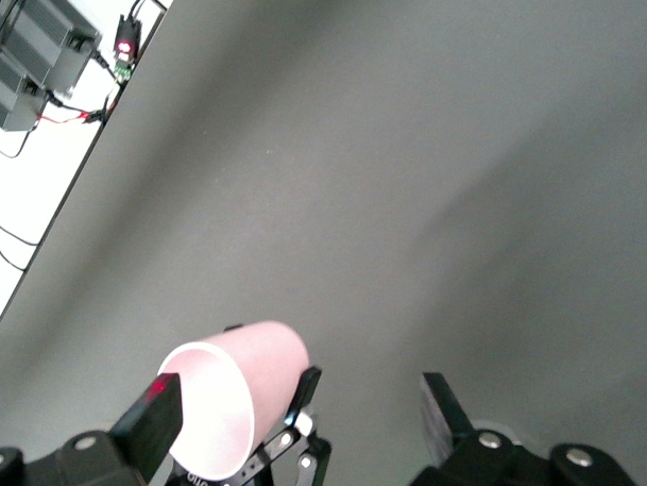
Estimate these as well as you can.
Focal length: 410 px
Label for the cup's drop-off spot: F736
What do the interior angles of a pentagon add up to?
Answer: The interior angles of a simple pentagon add up to 540 degrees.
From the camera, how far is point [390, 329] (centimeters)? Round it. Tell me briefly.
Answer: It's roughly 64 cm from the lens.
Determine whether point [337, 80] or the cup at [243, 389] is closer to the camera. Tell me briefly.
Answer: Closer: the cup at [243, 389]
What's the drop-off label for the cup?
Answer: It's F736.
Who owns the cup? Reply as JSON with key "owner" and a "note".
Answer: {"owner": null, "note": "The photo can't show who owns the cup."}
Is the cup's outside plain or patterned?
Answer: The visible outside of the cup is plain, with no pattern.
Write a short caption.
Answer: A pink cup beside black gripper parts over a grey surface, with wired electronics in the corner.
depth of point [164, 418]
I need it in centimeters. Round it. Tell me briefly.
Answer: Its depth is about 14 cm.
